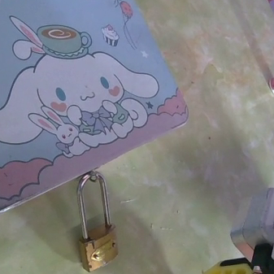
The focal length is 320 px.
Measure the sideways offset of the padlock at pixel 97,247 from the jaws. Give it in cm. Return JSON. Count right as positive. -> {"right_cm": -1.3}
Teleop check — nudging the hand 18cm forward, would it still be short of the padlock at pixel 97,247? Return JSON. -> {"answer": false}
